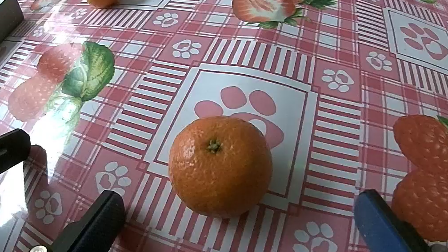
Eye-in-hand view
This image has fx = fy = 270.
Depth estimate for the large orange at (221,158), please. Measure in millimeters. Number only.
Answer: 90
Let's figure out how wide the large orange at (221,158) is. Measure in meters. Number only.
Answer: 0.037
